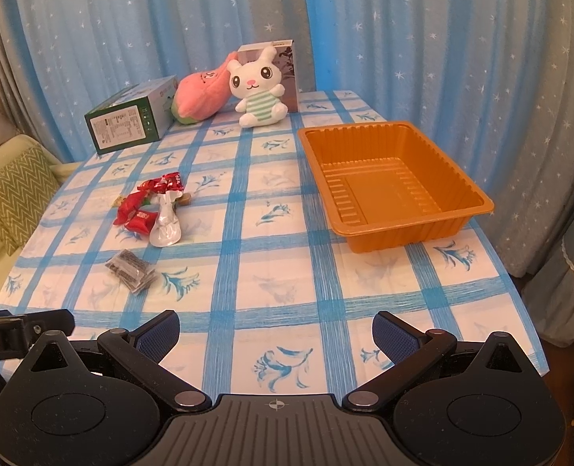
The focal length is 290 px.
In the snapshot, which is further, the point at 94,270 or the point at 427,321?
the point at 94,270

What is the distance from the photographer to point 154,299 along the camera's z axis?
13.34 inches

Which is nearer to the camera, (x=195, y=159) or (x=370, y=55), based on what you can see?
(x=195, y=159)

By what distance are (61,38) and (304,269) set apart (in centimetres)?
145.2

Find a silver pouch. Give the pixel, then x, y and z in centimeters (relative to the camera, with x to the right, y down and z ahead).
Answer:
(164, 222), at (-18.3, -1.7, 42.1)

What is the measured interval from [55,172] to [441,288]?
5.429 feet

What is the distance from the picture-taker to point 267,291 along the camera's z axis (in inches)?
13.31

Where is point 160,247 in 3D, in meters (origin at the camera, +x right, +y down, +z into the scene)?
(-0.186, 0.020, 0.410)

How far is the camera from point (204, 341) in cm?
29.4

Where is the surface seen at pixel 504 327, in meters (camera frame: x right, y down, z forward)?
(0.251, 0.105, 0.259)

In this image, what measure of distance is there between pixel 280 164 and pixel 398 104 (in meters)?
0.586

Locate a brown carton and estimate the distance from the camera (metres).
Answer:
[288, 71], 0.665 metres

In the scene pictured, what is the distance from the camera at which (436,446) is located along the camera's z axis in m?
0.038

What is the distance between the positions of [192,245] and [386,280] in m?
0.264

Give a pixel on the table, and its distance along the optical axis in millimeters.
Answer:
(277,293), 334 millimeters

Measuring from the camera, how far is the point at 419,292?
31.4cm

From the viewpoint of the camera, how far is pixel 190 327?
0.307m

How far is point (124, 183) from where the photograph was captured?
0.563 m

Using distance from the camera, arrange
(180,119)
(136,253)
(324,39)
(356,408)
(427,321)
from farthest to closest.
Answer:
(324,39)
(180,119)
(136,253)
(427,321)
(356,408)

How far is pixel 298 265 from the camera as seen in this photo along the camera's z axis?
363mm
